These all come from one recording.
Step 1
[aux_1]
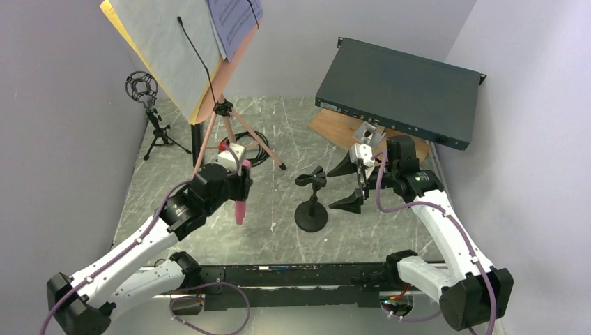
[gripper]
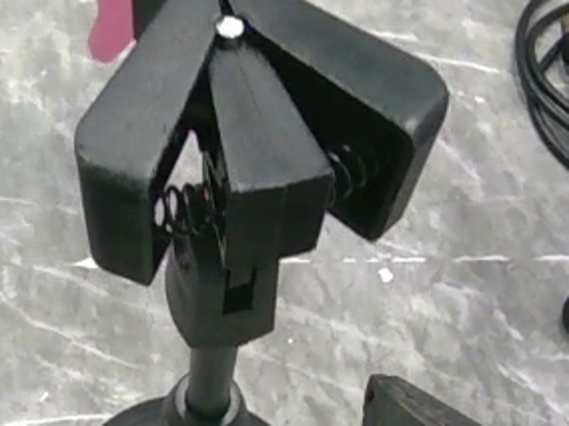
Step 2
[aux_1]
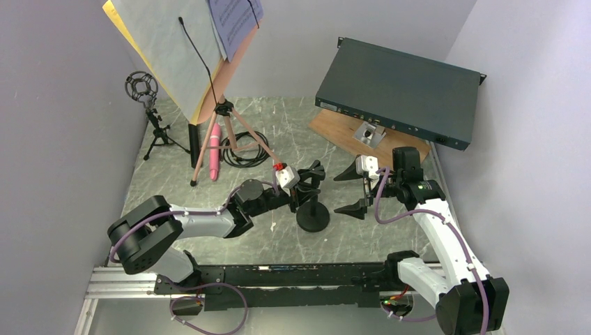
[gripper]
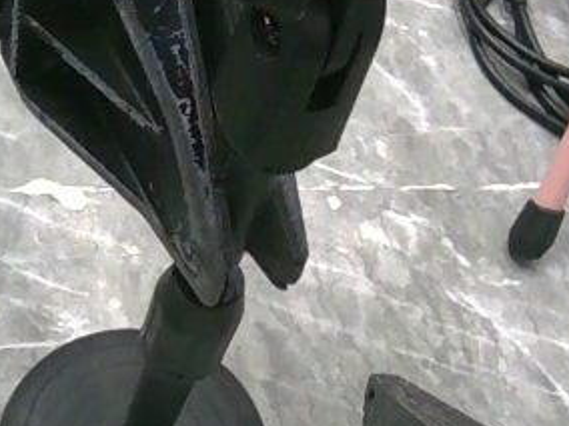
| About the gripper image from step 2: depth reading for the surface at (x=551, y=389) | 0.40 m |
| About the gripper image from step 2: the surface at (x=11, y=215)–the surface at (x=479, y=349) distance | 0.22 m |
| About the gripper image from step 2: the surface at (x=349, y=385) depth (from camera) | 0.38 m |
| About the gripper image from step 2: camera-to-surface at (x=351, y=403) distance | 0.38 m |
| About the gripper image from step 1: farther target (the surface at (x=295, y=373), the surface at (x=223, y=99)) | the surface at (x=295, y=373) |
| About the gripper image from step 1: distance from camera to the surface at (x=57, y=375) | 0.39 m |
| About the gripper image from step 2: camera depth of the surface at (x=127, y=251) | 0.39 m |
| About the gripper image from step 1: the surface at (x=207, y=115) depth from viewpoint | 0.12 m |
